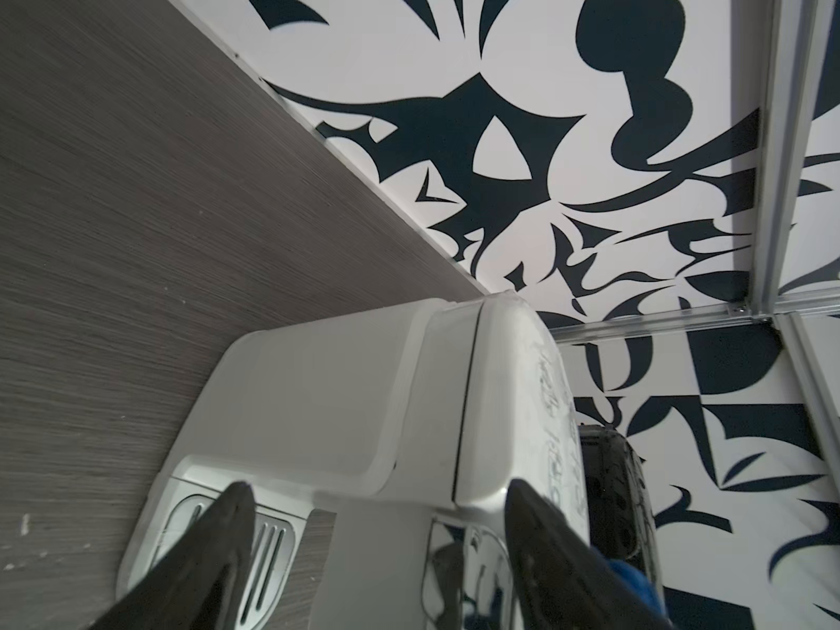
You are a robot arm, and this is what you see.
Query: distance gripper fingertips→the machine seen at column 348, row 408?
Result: That's about 7.2 cm.
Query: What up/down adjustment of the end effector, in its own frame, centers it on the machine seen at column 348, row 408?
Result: Move the gripper 2.8 cm down.
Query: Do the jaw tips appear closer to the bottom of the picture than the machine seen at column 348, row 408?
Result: Yes.
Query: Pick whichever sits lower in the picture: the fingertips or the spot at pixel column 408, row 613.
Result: The spot at pixel column 408, row 613 is lower in the picture.
